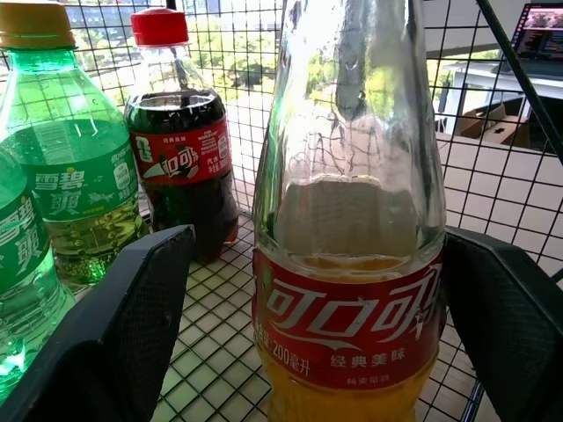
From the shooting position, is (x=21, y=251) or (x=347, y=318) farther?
(x=21, y=251)

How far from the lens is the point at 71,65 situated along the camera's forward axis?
0.548ft

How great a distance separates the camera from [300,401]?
0.09 metres

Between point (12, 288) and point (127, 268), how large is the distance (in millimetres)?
99

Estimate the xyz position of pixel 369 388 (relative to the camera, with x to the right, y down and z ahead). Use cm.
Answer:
(2.1, 4.1, 8.0)

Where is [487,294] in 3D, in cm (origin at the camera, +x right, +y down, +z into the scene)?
(4.3, 1.7, 7.2)

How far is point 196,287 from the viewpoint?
0.23 m

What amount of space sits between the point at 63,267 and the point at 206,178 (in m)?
0.09

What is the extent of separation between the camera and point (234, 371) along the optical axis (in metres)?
0.18

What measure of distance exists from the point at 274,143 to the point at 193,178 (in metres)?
0.14

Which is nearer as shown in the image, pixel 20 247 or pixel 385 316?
pixel 385 316

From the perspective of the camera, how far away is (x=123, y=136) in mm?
187

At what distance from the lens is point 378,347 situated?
7.7 centimetres

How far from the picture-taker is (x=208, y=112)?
0.20m

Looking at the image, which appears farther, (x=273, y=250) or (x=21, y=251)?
(x=21, y=251)

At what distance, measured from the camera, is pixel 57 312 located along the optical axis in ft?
0.53

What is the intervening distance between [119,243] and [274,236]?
155 millimetres
